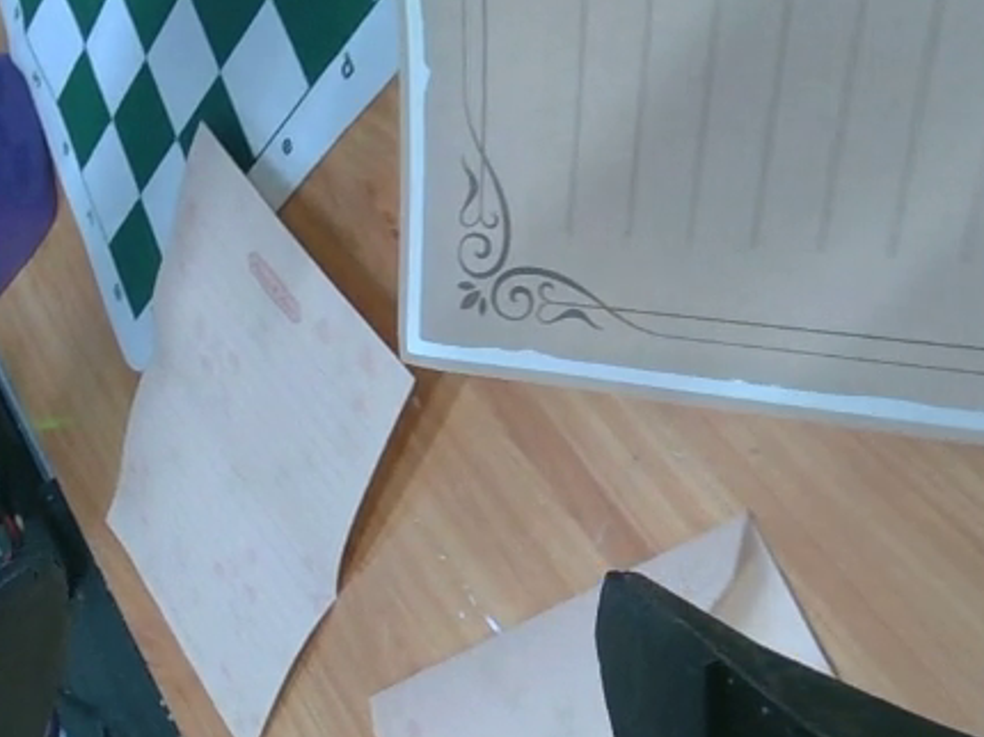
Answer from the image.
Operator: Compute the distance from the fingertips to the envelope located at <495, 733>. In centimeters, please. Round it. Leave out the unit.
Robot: 16
